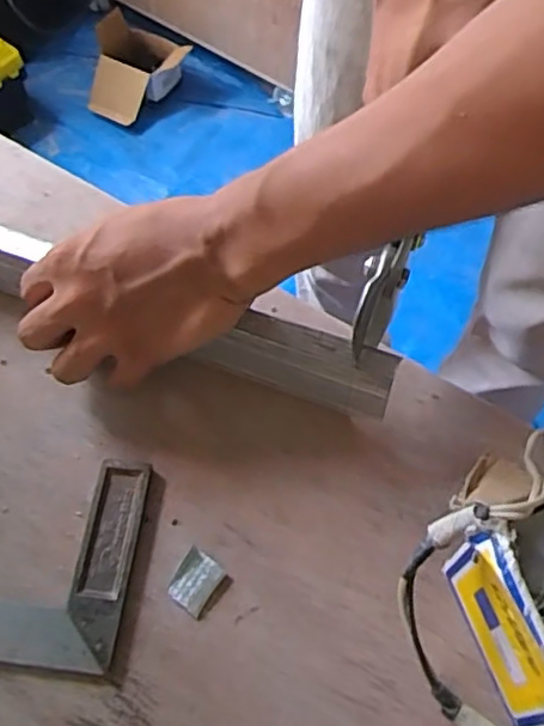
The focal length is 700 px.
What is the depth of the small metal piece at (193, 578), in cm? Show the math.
Endpoints: (212, 557), (179, 606)
True span ≈ 2.9 cm
Span in pixels = √((212 − 179)² + (606 − 557)²) = 59 px
Depth = focal length × true span / span in pixels = 700 × 2.9 / 59 = 34.4 cm
